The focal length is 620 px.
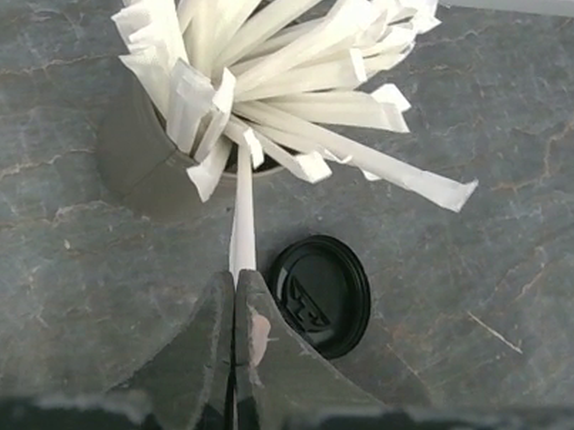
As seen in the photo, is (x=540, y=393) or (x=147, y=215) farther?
(x=540, y=393)

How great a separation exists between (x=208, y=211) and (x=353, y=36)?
227mm

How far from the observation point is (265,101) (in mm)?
299

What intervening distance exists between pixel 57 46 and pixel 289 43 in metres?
0.216

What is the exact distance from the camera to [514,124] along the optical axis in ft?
2.020

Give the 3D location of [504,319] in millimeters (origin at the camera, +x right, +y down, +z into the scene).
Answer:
(196, 95, 572)

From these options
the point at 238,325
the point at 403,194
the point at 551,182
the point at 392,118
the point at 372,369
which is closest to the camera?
the point at 238,325

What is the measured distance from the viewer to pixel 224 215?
1.550 feet

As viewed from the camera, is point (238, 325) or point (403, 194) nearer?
point (238, 325)

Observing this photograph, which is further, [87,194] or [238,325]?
[87,194]

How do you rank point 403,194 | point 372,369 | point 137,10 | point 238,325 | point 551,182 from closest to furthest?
point 238,325
point 137,10
point 372,369
point 403,194
point 551,182

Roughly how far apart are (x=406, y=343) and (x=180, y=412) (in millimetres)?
475

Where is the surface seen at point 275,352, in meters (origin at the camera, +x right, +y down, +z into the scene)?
(-0.002, 0.021, 0.094)

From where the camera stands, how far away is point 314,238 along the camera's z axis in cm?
47.1

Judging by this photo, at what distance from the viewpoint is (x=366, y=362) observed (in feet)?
1.657

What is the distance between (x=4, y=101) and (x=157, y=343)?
0.201m

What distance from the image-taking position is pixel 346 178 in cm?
52.3

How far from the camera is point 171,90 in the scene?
240mm

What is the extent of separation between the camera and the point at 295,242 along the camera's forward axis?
0.464 meters

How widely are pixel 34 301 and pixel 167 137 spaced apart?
181 mm

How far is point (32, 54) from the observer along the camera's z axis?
0.427m

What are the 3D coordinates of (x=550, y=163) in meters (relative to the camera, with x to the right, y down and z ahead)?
(0.260, -0.052, 0.628)

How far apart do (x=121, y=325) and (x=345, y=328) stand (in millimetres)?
173
